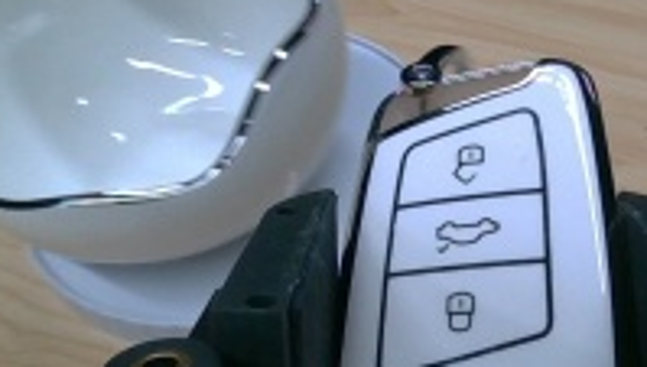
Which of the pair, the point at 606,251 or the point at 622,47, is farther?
the point at 622,47

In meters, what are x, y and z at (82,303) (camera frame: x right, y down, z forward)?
(-0.082, 0.042, 0.254)

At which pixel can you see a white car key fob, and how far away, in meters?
(479, 306), 0.094 meters

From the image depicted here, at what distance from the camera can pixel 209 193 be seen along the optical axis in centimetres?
20.6

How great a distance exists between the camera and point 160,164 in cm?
25.9

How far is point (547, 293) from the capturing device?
9.1cm

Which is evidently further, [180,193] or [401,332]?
[180,193]

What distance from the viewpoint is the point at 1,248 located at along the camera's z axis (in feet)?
0.970

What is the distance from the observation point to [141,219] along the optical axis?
20.8 cm

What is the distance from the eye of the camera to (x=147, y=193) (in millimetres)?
202

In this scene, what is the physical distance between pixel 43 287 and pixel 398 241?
0.677 ft

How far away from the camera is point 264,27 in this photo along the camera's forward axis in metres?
0.270

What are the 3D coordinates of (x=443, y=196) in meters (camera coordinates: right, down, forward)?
(0.019, 0.002, 0.112)

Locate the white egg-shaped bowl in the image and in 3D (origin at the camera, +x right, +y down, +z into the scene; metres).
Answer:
(121,112), at (-0.072, -0.026, 0.271)

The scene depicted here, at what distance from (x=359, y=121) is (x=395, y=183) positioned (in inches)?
6.96

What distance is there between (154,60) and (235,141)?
0.325 feet

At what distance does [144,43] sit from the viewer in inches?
11.37

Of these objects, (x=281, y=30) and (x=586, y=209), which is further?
(x=281, y=30)
